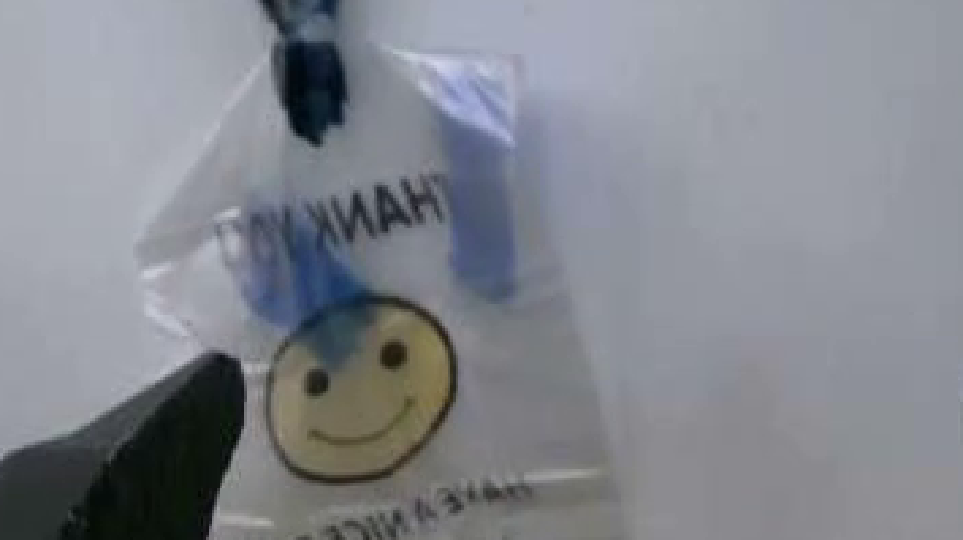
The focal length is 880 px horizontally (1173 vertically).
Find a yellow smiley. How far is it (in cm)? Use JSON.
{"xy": [351, 419], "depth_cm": 55.1}
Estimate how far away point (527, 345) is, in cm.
55.2
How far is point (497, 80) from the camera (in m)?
0.51
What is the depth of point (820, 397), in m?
0.54
